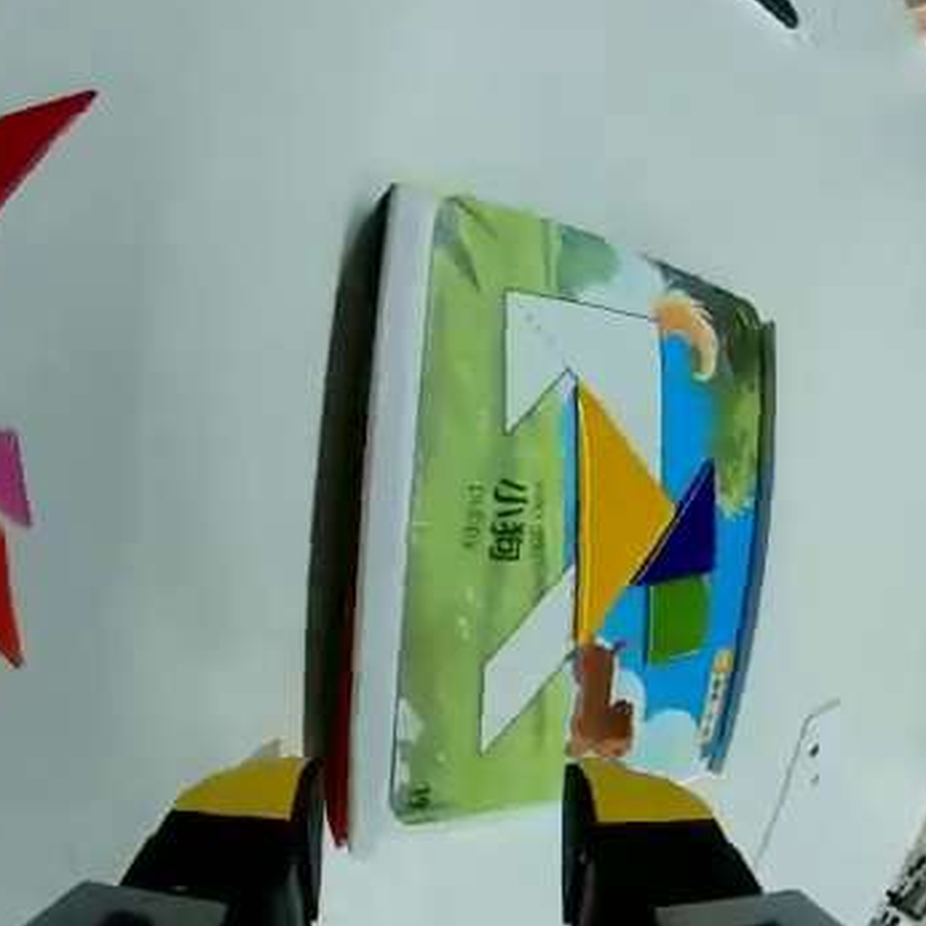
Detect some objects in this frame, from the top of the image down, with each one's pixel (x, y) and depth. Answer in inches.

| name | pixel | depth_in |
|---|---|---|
| tangram puzzle book | [571, 429] | 6.9 |
| yellow triangle piece | [624, 509] | 7.3 |
| dark blue triangle piece | [689, 547] | 7.7 |
| green square piece | [678, 611] | 7.8 |

